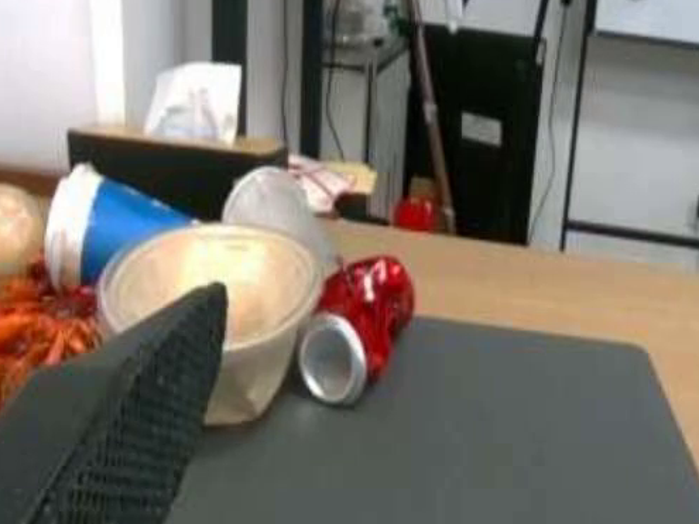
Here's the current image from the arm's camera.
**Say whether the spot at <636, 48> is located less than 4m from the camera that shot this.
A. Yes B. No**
A

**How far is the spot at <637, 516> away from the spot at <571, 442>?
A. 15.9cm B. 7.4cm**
B

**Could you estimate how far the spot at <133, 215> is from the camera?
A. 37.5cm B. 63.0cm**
B

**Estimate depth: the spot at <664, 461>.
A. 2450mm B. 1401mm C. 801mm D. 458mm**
D

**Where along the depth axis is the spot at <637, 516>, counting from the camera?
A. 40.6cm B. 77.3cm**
A

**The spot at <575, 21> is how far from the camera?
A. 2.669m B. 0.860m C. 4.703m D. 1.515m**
A

